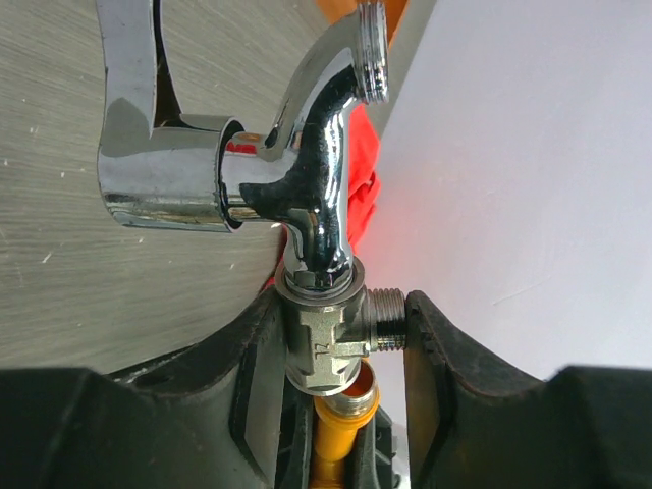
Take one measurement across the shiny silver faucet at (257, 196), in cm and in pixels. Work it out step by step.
Physical size ≈ 5.7 cm
Edge pixels: (103, 198), (348, 196)
Apparent size = √((348 - 103)² + (198 - 196)²) = 245 px
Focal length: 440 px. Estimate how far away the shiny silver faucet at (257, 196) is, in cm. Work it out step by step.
Depth = focal length · physical size / apparent size = 440 · 5.7 / 245 = 10.2 cm
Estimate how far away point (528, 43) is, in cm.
75.2
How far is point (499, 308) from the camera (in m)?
0.782
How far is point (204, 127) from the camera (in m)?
0.103
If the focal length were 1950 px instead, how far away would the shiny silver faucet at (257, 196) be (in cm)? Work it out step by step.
Depth = focal length · physical size / apparent size = 1950 · 5.7 / 245 = 45.4 cm
